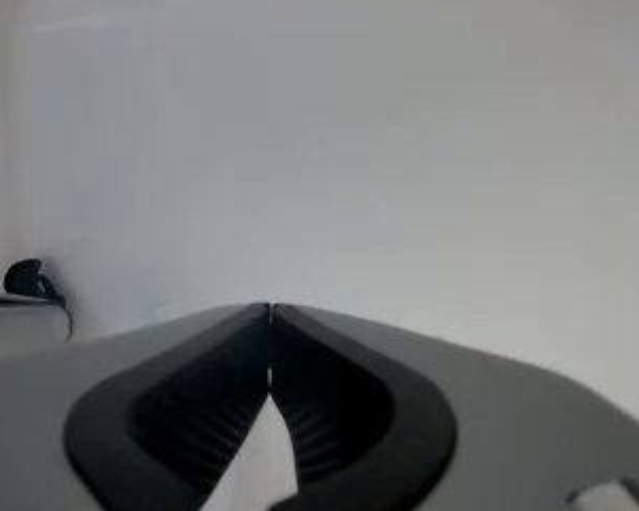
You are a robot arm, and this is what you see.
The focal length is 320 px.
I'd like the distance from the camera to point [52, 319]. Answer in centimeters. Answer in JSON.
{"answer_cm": 14.9}
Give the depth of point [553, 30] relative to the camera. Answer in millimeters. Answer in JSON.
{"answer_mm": 519}
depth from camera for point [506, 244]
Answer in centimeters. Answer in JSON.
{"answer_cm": 68.2}
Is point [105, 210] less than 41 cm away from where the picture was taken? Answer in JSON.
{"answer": false}
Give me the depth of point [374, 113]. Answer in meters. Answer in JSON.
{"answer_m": 0.667}
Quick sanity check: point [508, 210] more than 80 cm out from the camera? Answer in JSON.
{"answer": false}
